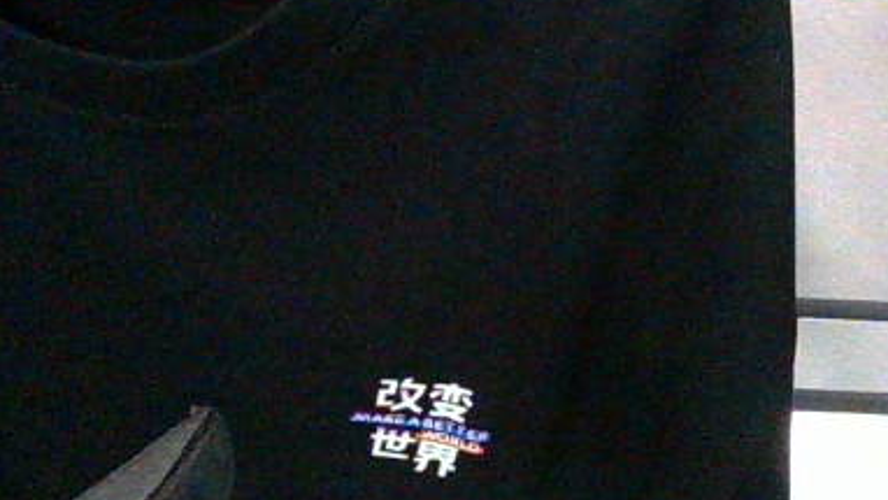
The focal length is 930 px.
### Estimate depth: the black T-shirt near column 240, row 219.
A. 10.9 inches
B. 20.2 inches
A

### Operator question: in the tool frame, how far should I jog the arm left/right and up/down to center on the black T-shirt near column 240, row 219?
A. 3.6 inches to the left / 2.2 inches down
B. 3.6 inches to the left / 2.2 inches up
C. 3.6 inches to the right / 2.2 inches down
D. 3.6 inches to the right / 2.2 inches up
A

